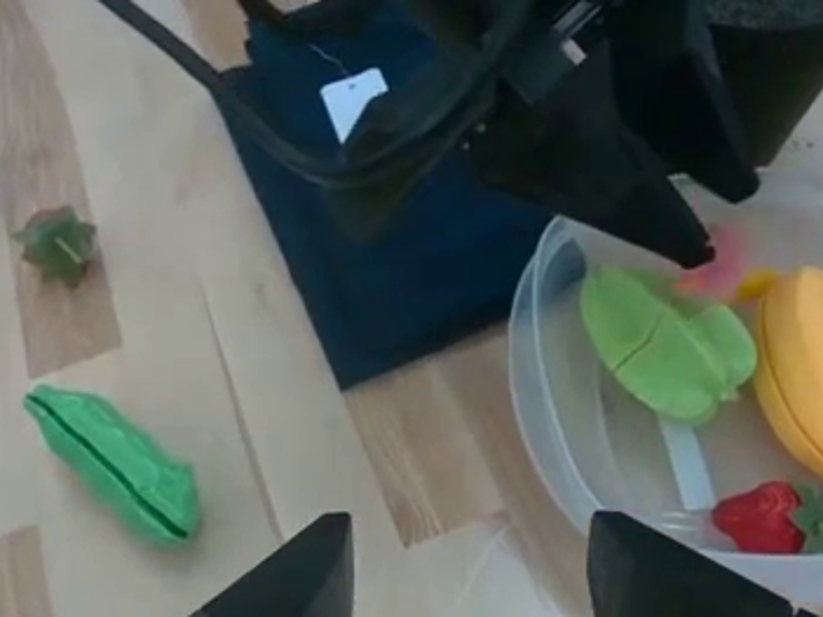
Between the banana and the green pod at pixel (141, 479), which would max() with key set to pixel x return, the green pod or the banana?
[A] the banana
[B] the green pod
[A] the banana

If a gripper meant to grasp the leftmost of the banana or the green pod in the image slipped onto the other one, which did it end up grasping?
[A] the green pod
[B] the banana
[B] the banana

